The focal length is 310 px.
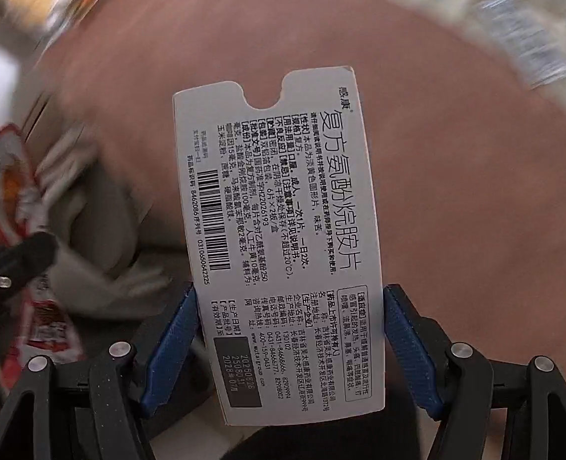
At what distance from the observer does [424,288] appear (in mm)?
199

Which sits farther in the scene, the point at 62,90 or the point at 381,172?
the point at 62,90

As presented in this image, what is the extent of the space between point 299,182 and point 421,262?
5.55 inches

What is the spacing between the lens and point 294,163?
0.101 m

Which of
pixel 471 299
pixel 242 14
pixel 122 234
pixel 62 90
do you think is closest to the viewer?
pixel 471 299

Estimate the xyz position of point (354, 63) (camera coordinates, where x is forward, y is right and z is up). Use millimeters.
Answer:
(232, 61, 140)

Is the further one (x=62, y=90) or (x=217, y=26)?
(x=62, y=90)

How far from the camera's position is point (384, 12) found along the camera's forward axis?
23.0 cm

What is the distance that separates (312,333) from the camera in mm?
107

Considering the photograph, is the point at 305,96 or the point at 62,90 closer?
the point at 305,96

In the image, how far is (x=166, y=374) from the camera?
7.3cm

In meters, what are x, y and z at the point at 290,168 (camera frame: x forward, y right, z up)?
(0.101, 0.002, 0.020)

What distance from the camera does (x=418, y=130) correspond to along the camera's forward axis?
212 millimetres

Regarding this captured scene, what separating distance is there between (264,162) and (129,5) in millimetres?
440

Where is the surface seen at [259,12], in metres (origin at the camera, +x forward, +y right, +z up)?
(0.265, -0.025, 0.225)

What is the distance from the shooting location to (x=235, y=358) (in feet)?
0.368

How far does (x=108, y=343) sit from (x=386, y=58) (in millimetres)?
887

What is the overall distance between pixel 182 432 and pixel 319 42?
1068 millimetres

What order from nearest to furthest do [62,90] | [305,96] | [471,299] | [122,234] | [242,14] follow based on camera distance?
[305,96], [471,299], [242,14], [62,90], [122,234]

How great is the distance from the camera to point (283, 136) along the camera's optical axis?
0.100 meters

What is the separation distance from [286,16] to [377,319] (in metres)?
0.288

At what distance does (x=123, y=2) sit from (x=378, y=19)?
38.6 centimetres

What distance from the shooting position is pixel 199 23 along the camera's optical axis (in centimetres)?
28.3
